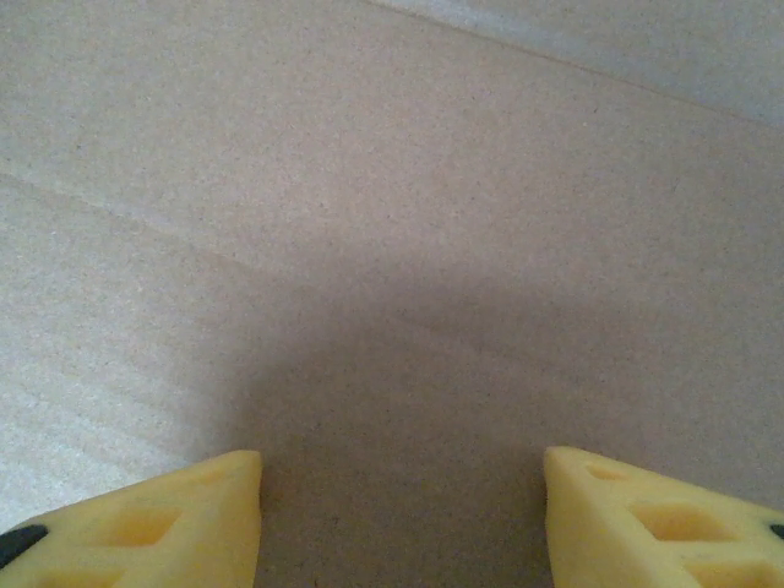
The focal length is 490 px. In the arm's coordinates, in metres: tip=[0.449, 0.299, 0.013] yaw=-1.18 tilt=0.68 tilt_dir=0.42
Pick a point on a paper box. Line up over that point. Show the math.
Paper box: pixel (392, 245)
Where the gripper would land: (402, 477)
Error right in the image ≈ -0.001 m
Error up in the image ≈ 0.047 m
Image right, in the arm's axes = (cos(yaw), sin(yaw)) = (cos(-1.18), sin(-1.18)) = (0.381, -0.925)
Image up, in the arm's axes = (-sin(yaw), cos(yaw)) = (0.925, 0.381)
Move = error right * image right + error up * image up = -0.001 * (0.381, -0.925) + 0.047 * (0.925, 0.381) = (0.043, 0.019) m
Goal = tip + move = (0.449, 0.299) + (0.043, 0.019) = (0.492, 0.318) m
Length of the move = sqrt(0.043^2 + 0.019^2) = 0.047 m
Lined up before the move (within 0.02 m)? 0.047 >= 0.02, so no
